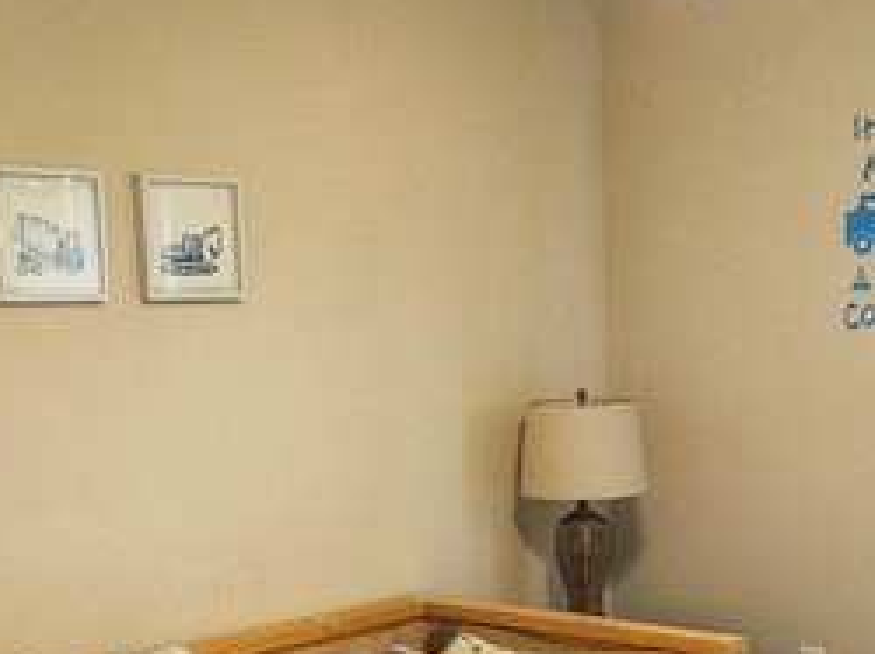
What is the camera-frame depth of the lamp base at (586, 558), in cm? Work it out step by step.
Opposite edges: (583, 500), (583, 613)
Actual size across the view ≈ 31.5 cm
Size in pixels = 613 − 500 = 113 px
Focal length ≈ 1550 px
Depth = focal length × actual size ÷ size in pixels = 1550 × 31.5 ÷ 113 = 432.1 cm
